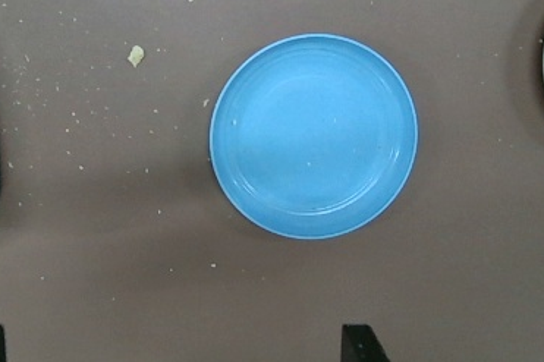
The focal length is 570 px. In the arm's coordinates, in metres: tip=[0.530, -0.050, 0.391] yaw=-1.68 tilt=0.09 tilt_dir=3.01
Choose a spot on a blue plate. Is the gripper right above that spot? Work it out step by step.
Blue plate: pixel (313, 126)
Where the gripper would land: (201, 112)
Offset right in the picture ~ 0.108 m
Offset up in the picture ~ -0.016 m
Picture right, in the arm's axes = (cos(yaw), sin(yaw)) = (cos(-1.68), sin(-1.68)) = (-0.109, -0.994)
Picture up, in the arm's axes = (-sin(yaw), cos(yaw)) = (0.994, -0.109)
Move = offset right * picture right + offset up * picture up = 0.108 * (-0.109, -0.994) + (-0.016) * (0.994, -0.109) = (-0.028, -0.106) m
New position = tip + move = (0.530, -0.050) + (-0.028, -0.106) = (0.502, -0.156) m
Distance to move = sqrt((-0.028)**2 + (-0.106)**2) = 0.110 m
Lined up (within 0.02 m)? 0.110 >= 0.02, so no
